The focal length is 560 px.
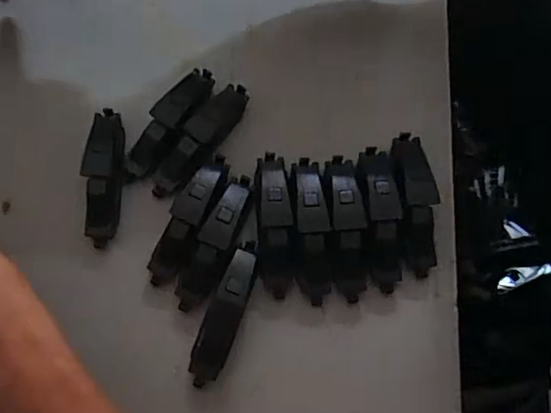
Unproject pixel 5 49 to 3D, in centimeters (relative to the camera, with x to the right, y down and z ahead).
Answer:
(-17.3, -10.1, 34.3)

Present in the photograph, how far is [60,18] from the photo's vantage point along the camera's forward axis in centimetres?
35.5

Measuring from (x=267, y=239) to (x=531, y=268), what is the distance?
407mm

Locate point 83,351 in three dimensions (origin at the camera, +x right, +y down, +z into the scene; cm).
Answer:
(-10.9, 8.2, 31.2)

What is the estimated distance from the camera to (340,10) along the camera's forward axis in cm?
36.5

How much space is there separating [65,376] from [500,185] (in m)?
0.572

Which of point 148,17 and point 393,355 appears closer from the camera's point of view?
point 393,355

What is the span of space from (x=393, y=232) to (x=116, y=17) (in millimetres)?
226

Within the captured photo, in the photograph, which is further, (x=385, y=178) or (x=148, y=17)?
(x=148, y=17)

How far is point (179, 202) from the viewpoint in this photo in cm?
31.0

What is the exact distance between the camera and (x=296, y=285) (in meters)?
0.321

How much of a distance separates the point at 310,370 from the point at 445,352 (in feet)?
0.244

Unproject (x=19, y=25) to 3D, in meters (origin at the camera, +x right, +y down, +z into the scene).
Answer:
(-0.166, -0.118, 0.348)

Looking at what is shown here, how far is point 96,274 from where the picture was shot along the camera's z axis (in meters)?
0.324

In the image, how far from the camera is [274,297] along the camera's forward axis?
324 mm

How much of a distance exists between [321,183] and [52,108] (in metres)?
0.172

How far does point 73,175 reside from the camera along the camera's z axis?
33.5 centimetres

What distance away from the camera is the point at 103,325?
1.037 feet

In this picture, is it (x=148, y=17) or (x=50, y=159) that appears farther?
(x=148, y=17)

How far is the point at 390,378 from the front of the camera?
1.044 ft

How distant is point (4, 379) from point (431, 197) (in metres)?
0.232
